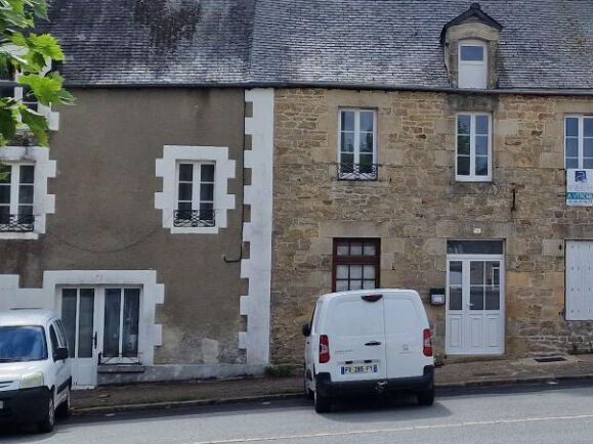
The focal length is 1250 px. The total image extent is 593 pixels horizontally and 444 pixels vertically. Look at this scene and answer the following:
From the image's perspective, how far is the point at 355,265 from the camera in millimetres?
21898

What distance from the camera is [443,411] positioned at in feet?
51.1

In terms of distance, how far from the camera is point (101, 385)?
21.4 m

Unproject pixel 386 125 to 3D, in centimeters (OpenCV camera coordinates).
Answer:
(157, -168, 2176)

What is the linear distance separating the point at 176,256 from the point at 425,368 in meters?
6.70

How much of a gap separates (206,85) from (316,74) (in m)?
1.90

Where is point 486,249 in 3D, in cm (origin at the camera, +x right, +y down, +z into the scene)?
(335, 49, 2187)

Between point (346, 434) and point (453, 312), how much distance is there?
8.02 meters

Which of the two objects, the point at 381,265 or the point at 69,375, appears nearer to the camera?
the point at 69,375

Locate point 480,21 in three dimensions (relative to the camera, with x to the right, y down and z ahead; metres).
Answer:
(3.27, -3.57, 22.00)

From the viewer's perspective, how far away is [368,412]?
16.2 m

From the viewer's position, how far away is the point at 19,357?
1650cm

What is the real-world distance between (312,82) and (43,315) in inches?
260

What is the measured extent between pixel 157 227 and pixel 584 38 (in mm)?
8560

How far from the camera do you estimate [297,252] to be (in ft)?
70.8

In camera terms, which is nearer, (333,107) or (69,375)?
(69,375)

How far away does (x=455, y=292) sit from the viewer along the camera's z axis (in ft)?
71.5

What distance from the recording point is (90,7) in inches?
925

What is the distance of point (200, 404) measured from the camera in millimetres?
18448

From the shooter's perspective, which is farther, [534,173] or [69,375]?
[534,173]

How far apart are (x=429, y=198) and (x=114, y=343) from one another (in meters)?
5.80
